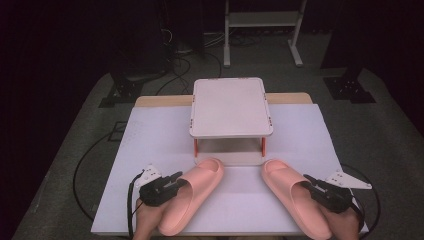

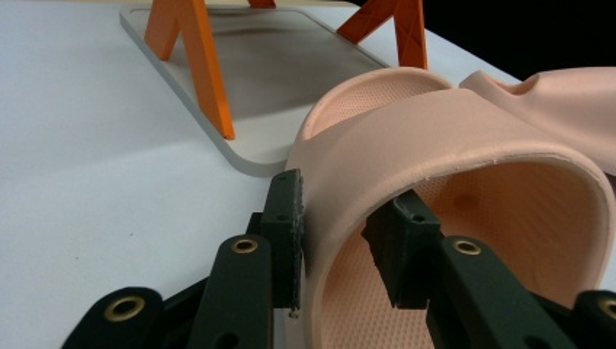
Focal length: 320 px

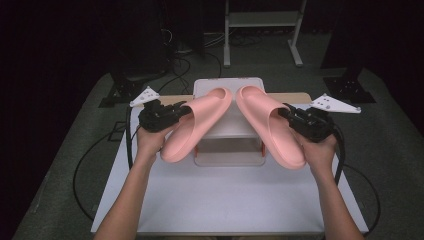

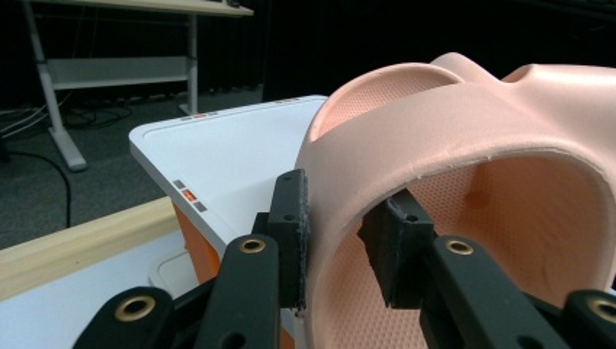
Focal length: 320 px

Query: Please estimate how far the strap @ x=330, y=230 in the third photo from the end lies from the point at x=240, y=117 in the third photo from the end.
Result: 16.7 centimeters
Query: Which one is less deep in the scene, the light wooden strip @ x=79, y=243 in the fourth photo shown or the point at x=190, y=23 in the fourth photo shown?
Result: The light wooden strip @ x=79, y=243 in the fourth photo shown
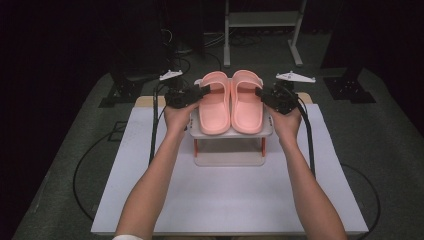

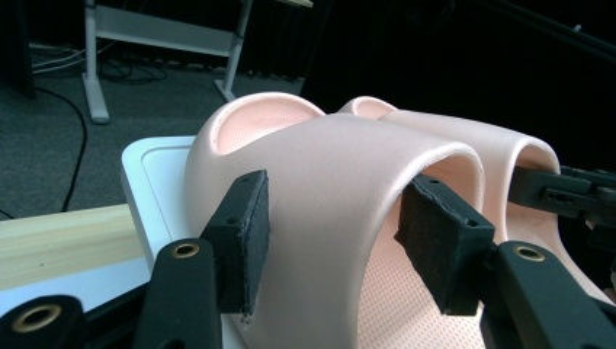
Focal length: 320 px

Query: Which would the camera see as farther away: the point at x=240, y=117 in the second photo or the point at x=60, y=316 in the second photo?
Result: The point at x=240, y=117 in the second photo
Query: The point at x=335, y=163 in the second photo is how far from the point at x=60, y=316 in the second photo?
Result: 12.4 centimeters
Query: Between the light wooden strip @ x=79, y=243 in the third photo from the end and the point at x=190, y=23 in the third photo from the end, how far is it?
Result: 173.0 centimeters
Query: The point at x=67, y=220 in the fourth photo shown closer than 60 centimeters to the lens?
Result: No
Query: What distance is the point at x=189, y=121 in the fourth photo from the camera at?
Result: 27.8 centimeters
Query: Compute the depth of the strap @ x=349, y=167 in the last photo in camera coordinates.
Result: 9.0 centimeters
